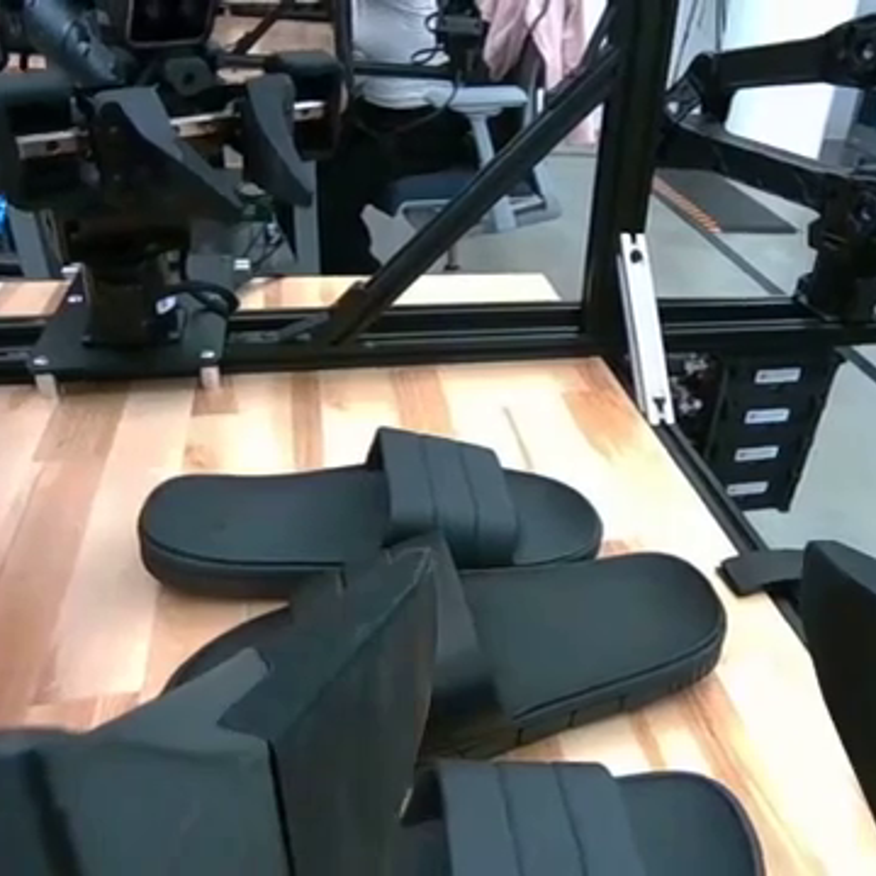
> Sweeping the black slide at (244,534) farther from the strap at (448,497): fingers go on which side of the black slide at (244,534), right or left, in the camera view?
right
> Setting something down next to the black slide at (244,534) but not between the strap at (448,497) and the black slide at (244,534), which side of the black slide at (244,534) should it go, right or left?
left
